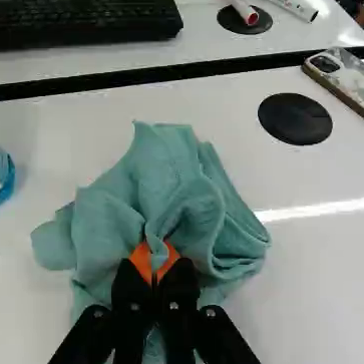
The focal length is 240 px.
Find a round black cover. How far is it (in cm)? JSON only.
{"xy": [295, 117], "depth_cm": 29.9}
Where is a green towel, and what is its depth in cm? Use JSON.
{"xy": [158, 177], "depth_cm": 16.2}
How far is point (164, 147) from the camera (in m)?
0.171
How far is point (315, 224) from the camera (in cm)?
23.9
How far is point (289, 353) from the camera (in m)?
0.190
